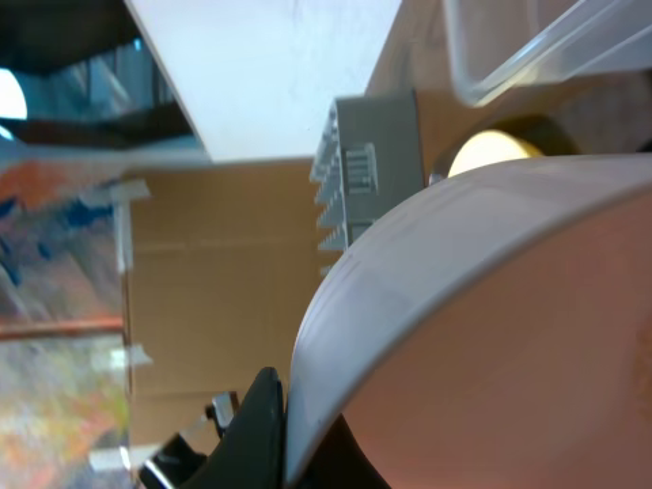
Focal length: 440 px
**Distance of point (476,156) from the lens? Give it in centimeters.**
36.1

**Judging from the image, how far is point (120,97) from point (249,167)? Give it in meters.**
0.418

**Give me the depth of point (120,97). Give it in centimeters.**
119.6

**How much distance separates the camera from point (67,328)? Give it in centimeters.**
117.1

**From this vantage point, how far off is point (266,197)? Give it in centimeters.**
123.9

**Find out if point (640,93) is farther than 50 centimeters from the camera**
No.

